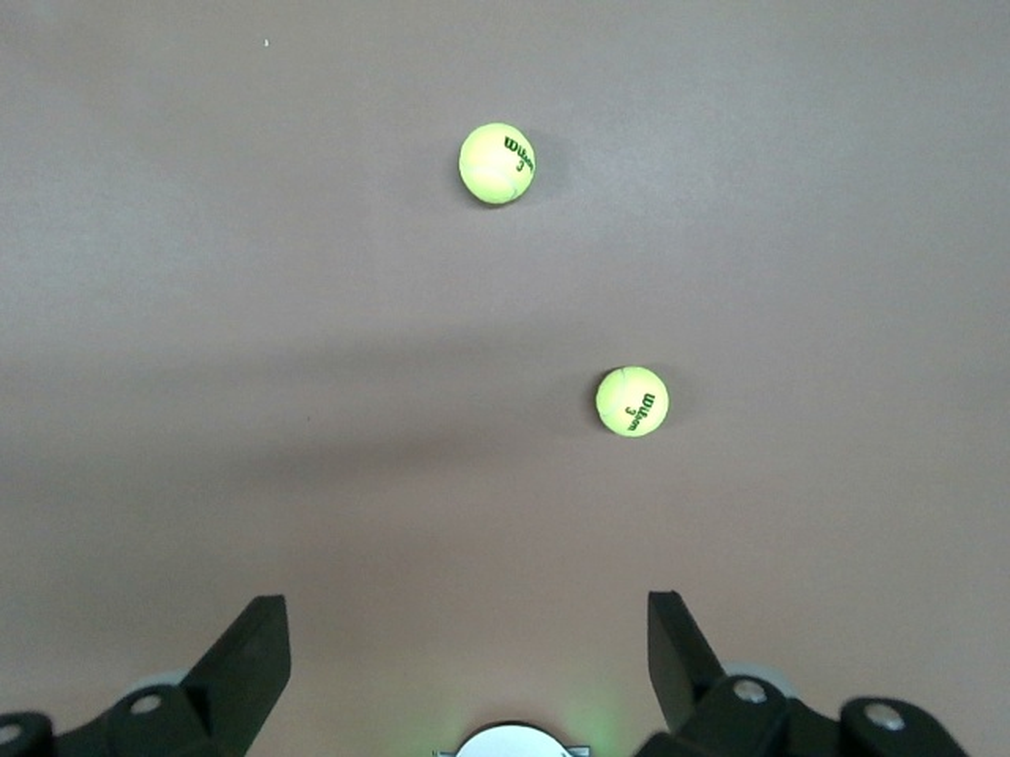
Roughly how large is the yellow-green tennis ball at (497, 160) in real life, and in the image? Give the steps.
Physical size ≈ 6.7 cm
Endpoints: (497, 123), (497, 204)
Size in the image = 204 − 123 = 81 px
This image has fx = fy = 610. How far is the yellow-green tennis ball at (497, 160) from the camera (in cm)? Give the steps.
Depth = focal length × physical size ÷ size in the image = 610 × 6.7 ÷ 81 = 50.5 cm
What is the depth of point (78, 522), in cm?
67.2
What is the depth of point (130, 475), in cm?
65.8
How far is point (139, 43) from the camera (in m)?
0.563
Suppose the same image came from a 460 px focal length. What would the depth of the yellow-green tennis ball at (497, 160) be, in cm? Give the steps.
Depth = focal length × physical size ÷ size in the image = 460 × 6.7 ÷ 81 = 38.0 cm
